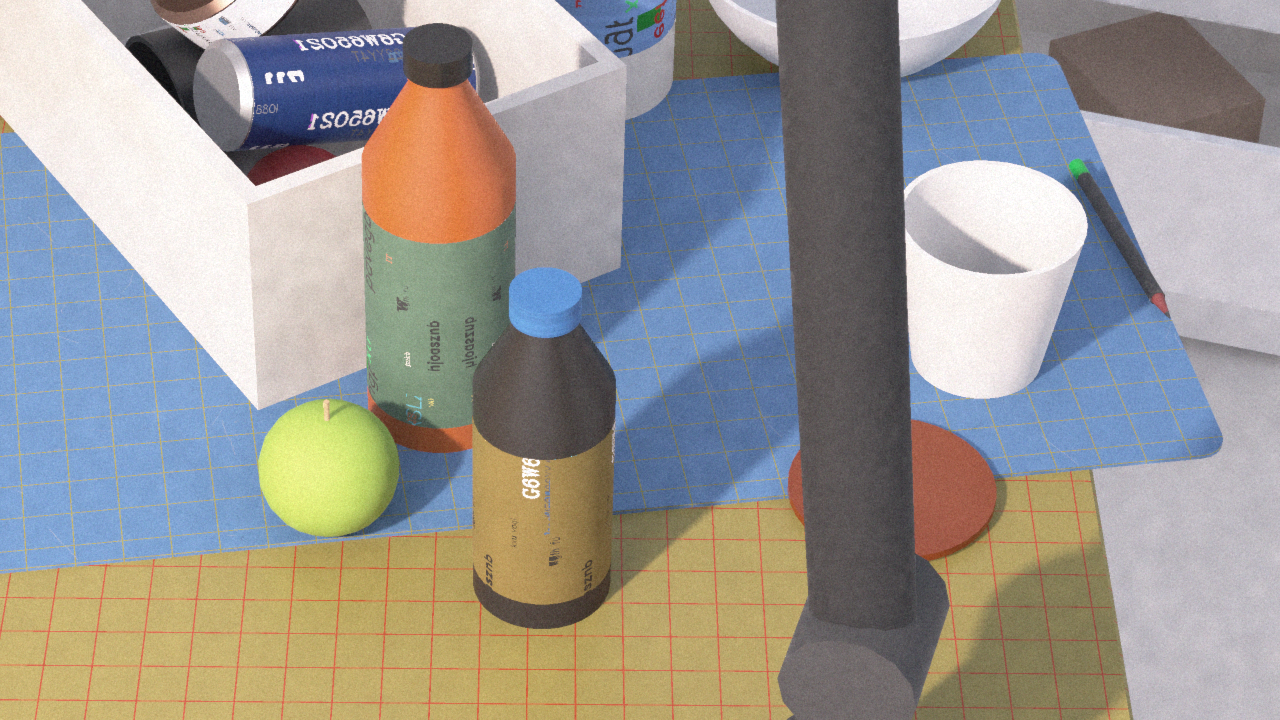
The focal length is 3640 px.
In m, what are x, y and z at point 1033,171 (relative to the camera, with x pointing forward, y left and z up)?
(1.696, -0.183, 0.088)

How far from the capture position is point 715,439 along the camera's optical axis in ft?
5.480

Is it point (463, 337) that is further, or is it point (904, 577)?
point (463, 337)

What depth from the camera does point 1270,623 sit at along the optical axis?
2.851 m

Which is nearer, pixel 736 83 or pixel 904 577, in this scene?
pixel 904 577

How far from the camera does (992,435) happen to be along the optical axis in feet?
5.505

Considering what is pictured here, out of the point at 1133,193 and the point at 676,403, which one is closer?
the point at 676,403

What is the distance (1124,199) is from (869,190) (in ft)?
5.265

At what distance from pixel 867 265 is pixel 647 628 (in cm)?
33.3

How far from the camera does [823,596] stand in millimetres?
1398

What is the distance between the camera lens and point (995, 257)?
1.723m

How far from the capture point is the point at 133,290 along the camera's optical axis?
5.712 ft

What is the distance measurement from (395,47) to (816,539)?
18.29 inches

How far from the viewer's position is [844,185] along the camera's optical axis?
126.8 centimetres

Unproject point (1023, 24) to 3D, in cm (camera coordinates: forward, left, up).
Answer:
(315.7, -33.3, 29.1)

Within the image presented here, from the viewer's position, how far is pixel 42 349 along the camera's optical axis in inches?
67.16

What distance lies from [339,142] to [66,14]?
0.473 ft

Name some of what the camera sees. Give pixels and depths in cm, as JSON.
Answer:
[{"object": "bottle", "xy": [435, 244], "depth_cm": 158.0}, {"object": "pen", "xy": [1119, 235], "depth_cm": 178.3}]
